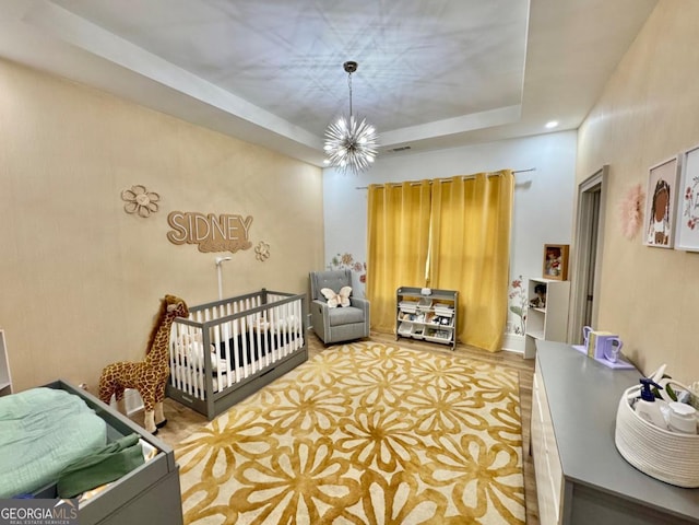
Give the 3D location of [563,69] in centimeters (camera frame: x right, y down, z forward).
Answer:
(140, -127, 194)

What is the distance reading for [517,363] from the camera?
3250mm

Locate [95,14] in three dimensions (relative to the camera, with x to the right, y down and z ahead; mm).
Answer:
(-1464, -1426, 1699)

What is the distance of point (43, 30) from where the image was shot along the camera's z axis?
159 cm

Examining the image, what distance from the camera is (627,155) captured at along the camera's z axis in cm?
166

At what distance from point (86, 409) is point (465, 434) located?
230 centimetres

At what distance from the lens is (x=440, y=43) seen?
6.51 ft

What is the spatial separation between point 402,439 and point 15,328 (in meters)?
2.63

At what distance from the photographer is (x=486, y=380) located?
113 inches

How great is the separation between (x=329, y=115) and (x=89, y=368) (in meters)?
3.06

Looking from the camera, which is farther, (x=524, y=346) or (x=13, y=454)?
(x=524, y=346)

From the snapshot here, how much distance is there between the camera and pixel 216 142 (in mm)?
3074

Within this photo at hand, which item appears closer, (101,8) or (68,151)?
(101,8)

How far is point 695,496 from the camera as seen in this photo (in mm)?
782

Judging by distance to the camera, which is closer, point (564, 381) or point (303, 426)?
point (564, 381)

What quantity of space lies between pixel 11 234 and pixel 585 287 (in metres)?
4.40

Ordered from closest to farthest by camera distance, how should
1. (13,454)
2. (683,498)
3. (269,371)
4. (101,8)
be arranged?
1. (683,498)
2. (13,454)
3. (101,8)
4. (269,371)

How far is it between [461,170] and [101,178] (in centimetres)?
366

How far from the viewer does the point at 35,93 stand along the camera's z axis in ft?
6.30

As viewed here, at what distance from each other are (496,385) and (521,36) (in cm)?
276

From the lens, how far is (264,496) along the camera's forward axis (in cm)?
162

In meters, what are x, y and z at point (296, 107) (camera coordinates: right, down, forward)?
(-0.53, -1.54, 2.93)

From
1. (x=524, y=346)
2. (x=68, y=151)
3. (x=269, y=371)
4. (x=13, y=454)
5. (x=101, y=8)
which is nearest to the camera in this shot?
(x=13, y=454)
